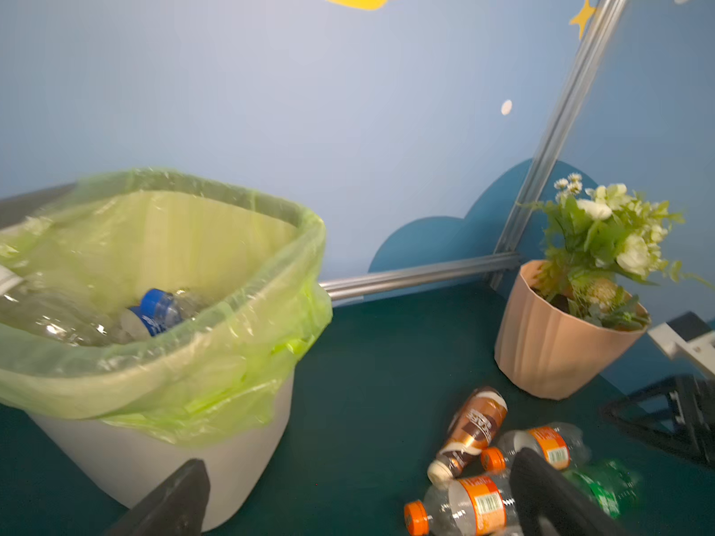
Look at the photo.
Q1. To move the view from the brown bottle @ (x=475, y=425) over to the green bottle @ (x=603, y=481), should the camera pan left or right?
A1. Right

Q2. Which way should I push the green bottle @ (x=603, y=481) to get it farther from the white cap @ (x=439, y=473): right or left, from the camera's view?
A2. Right

